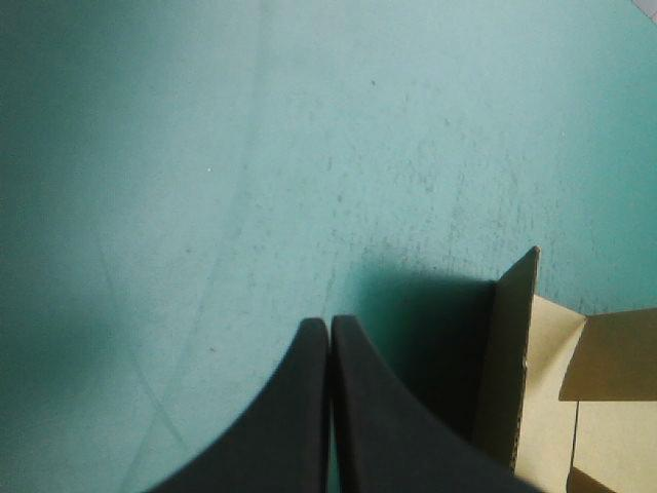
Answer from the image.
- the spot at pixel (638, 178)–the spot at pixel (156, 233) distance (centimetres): 44.5
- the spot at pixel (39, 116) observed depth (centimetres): 22.7
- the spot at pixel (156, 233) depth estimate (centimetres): 24.6
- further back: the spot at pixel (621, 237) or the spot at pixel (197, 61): spot at pixel (621, 237)
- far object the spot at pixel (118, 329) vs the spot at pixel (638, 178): spot at pixel (638, 178)
